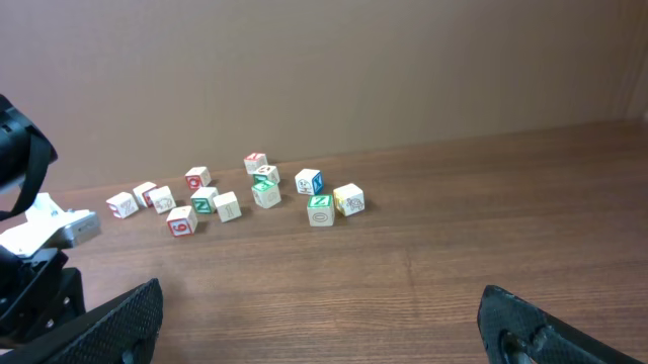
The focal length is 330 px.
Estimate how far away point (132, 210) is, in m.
0.543
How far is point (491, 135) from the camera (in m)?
0.604
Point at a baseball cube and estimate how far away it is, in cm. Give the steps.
Location: (180, 220)
Opposite edges: (180, 208), (183, 235)
Apparent size = √((183 − 180)² + (235 − 208)²) = 27 px
Real size ≈ 3.8 cm
Depth = focal length × real size ÷ apparent size = 330 × 3.8 ÷ 27 = 46.4 cm
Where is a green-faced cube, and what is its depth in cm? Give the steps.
Location: (320, 207)
Opposite edges: (320, 195), (320, 225)
Apparent size = 225 − 195 = 30 px
Real size ≈ 4.0 cm
Depth = focal length × real size ÷ apparent size = 330 × 4.0 ÷ 30 = 44.0 cm
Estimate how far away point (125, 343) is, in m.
0.078
